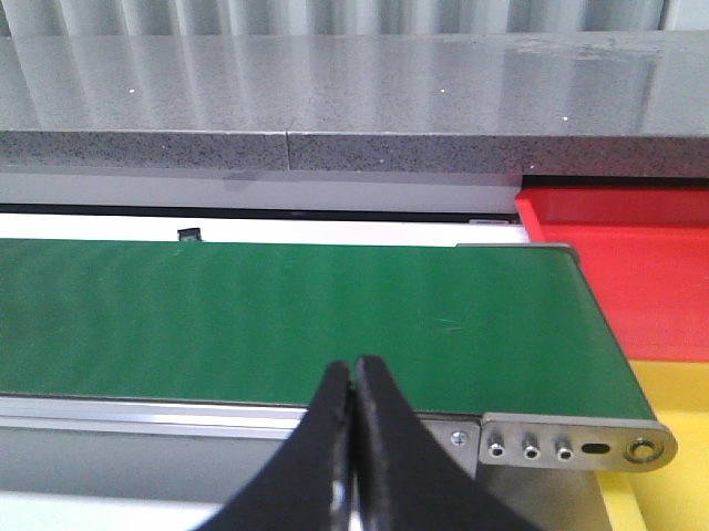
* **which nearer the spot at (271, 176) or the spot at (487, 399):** spot at (487, 399)
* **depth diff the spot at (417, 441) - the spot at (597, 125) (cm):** -41.3
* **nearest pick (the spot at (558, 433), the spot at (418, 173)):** spot at (558, 433)
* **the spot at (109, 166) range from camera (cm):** 55.4
